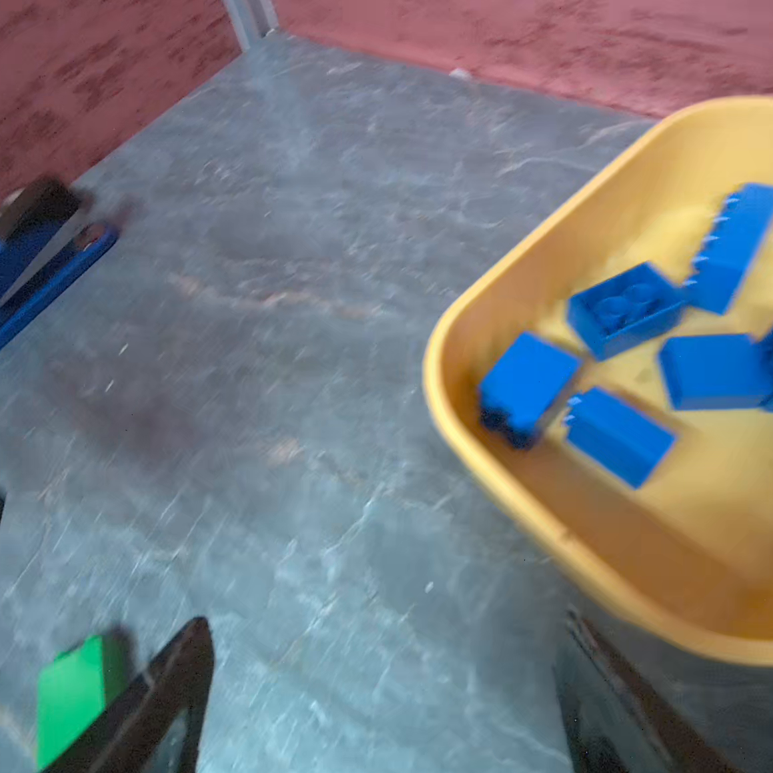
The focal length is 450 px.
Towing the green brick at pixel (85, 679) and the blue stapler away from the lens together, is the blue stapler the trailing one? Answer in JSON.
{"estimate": "no"}
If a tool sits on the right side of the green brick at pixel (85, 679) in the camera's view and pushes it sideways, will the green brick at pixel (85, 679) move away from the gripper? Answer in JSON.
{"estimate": "yes"}
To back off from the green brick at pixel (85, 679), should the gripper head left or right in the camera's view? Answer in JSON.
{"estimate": "right"}
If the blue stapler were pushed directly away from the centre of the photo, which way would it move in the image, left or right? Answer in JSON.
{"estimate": "left"}
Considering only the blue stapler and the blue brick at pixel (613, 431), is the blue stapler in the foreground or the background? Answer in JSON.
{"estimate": "the background"}
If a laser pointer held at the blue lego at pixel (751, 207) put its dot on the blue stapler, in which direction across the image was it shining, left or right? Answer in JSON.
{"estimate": "left"}
